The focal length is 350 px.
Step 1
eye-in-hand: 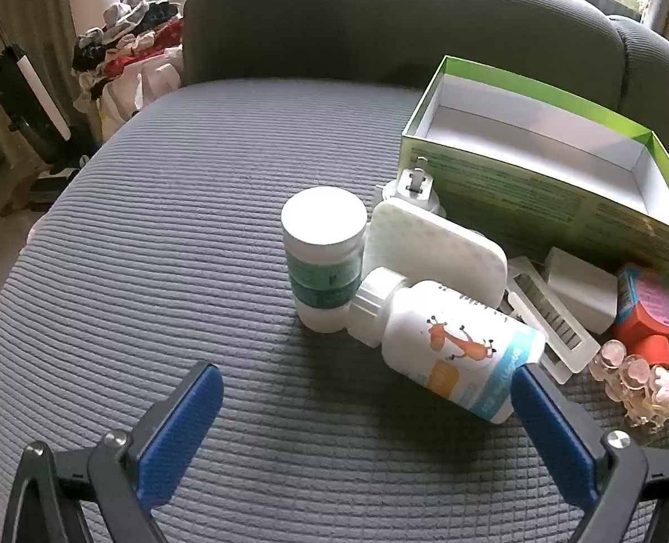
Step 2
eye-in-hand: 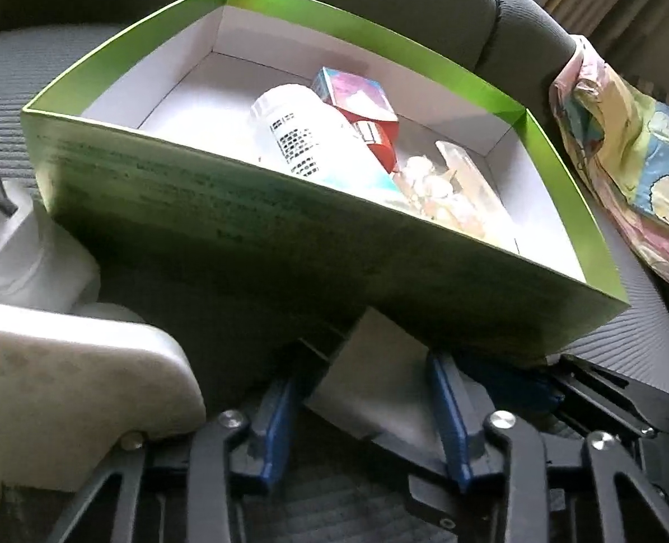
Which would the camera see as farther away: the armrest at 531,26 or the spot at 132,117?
Between the armrest at 531,26 and the spot at 132,117, the one lying at greater depth is the armrest at 531,26.
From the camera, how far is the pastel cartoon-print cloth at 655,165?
Relative to the camera, the pastel cartoon-print cloth at 655,165 sits at a depth of 17.9 in.
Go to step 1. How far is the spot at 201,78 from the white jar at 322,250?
Going straight from the spot at 201,78 to the white jar at 322,250 covers 21.0 in.
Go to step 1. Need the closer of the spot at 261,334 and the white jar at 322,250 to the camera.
Between the spot at 261,334 and the white jar at 322,250, the one closer to the camera is the white jar at 322,250.
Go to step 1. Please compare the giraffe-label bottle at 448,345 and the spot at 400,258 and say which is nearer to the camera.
For the giraffe-label bottle at 448,345 versus the spot at 400,258, closer to the camera is the giraffe-label bottle at 448,345.
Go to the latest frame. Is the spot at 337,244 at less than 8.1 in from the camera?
Yes.
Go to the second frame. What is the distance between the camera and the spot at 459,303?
Seen from the camera, the spot at 459,303 lies at a depth of 5.2 in.
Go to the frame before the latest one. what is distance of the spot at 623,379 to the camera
The camera sees the spot at 623,379 at a depth of 5.7 in.
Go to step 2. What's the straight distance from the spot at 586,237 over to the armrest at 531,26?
A straight line from the spot at 586,237 to the armrest at 531,26 would be 16.4 in long.
